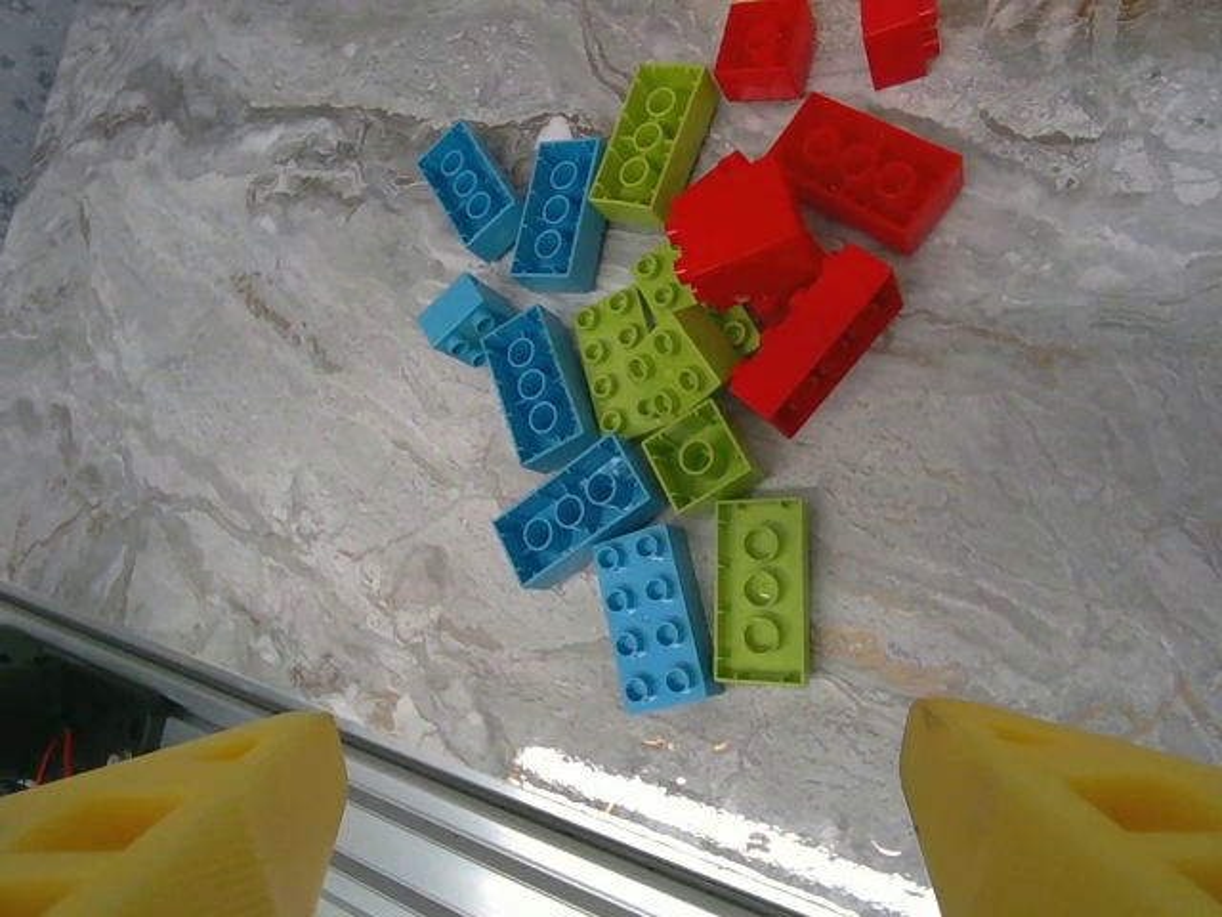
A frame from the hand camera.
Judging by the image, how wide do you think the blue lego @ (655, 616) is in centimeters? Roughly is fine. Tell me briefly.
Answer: Best guess: 4 cm.
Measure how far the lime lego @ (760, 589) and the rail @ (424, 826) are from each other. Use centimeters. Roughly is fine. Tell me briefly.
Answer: Looks like 18 cm.
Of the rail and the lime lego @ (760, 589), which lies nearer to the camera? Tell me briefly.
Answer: The lime lego sits closer.
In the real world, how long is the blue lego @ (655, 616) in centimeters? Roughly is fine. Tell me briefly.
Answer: Probably 6 cm.
